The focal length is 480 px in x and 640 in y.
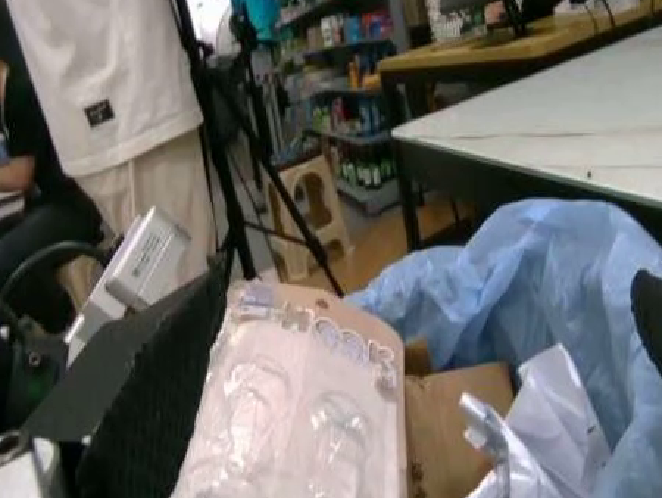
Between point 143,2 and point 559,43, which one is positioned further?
point 559,43

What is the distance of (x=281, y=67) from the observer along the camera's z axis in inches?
170.91

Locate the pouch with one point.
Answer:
(303, 466)

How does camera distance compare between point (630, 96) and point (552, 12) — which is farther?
point (552, 12)

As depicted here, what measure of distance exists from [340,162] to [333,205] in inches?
33.16

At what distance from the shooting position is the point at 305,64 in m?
3.79

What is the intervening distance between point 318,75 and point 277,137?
867mm

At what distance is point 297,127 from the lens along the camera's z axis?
4142 mm

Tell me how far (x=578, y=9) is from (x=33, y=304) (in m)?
2.22

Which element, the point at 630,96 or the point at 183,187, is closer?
the point at 630,96

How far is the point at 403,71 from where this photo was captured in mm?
1834

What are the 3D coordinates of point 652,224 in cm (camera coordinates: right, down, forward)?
(19.8, -1.2, 27.3)

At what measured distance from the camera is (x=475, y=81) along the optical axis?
1.48 meters

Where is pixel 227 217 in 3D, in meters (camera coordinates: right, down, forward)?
(-0.263, -0.061, 1.270)

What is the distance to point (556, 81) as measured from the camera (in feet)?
2.05

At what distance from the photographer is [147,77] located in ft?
3.38

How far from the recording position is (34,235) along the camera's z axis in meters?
2.02

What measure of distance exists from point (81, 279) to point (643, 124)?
7.216ft
